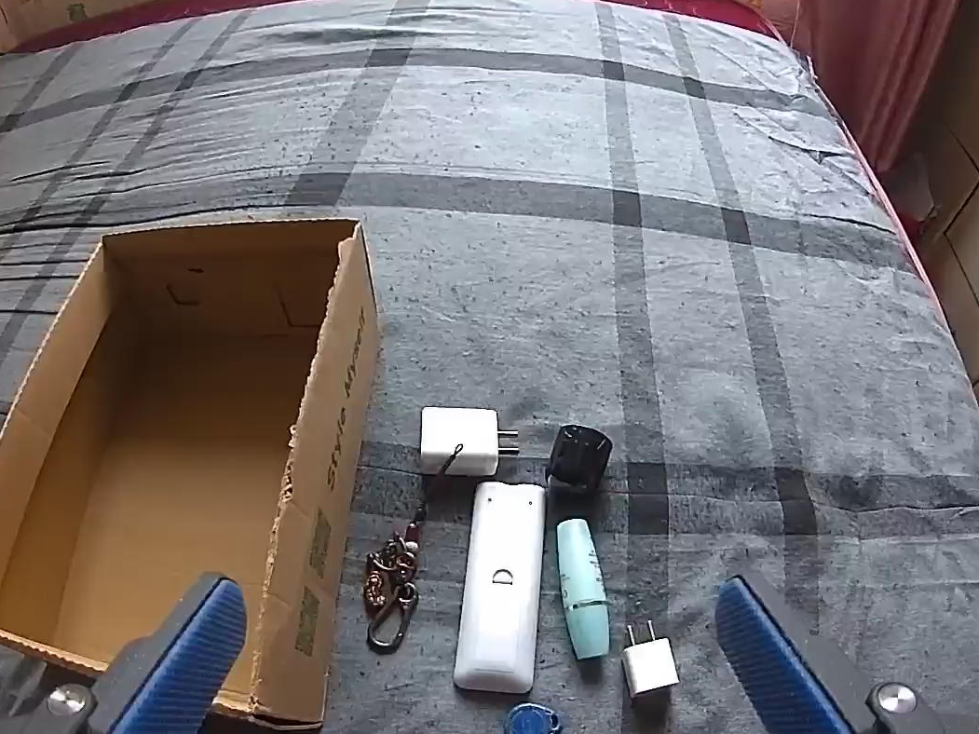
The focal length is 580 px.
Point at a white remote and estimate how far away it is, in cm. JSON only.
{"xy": [503, 565], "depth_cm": 33.8}
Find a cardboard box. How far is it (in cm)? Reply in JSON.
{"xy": [182, 431], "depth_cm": 39.0}
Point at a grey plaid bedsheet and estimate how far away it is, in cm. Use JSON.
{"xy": [627, 225], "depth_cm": 50.9}
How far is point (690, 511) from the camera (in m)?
0.362
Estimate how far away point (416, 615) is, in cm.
33.5
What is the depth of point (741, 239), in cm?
50.9
